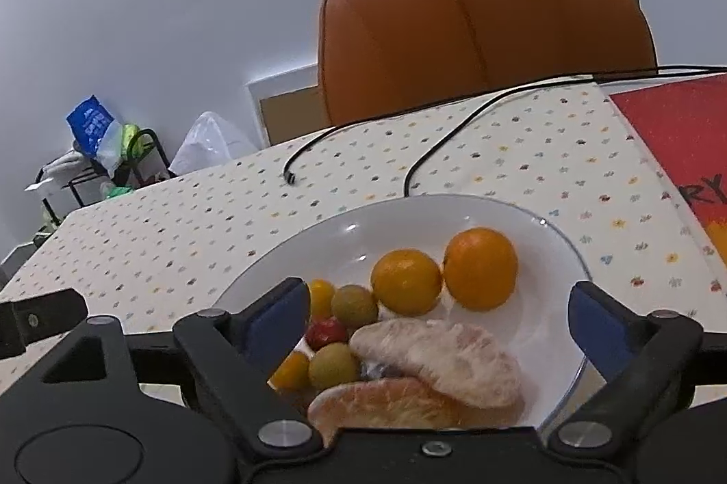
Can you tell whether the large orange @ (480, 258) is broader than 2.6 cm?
yes

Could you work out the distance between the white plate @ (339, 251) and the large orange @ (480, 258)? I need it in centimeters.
10.0

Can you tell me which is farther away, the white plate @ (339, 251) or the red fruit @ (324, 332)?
white plate

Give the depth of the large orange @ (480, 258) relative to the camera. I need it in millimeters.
252

